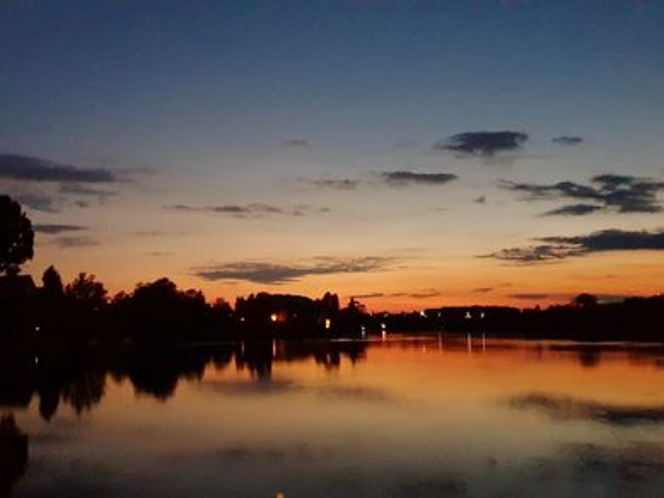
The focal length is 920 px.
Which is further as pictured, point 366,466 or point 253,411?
point 253,411

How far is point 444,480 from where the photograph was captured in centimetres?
2057

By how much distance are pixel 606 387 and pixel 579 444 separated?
21.6 metres

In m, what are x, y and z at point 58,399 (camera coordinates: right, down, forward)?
(-11.39, 6.31, 37.61)

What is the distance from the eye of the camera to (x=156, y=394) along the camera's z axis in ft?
136

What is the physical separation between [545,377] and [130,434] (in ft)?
110

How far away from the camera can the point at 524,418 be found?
3280cm

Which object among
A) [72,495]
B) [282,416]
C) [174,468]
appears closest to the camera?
[72,495]

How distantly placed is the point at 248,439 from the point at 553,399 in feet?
58.5

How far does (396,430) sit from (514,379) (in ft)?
86.2

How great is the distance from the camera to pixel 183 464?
2220cm

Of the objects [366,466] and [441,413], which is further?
[441,413]

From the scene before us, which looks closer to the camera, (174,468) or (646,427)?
(174,468)

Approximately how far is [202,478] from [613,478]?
29.9ft

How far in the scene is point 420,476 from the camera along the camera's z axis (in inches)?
827

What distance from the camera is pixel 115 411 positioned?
33870mm

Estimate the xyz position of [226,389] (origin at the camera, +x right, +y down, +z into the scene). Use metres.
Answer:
(-5.21, 6.94, 44.96)

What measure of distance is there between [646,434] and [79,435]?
1707 centimetres

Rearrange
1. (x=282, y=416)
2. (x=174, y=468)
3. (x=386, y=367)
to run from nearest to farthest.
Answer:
(x=174, y=468) < (x=282, y=416) < (x=386, y=367)

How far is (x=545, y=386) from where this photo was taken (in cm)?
4831

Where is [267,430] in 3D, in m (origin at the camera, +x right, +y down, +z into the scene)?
(-2.06, 5.76, 28.99)

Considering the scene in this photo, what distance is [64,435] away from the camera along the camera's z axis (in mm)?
26753

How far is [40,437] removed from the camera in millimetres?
26089
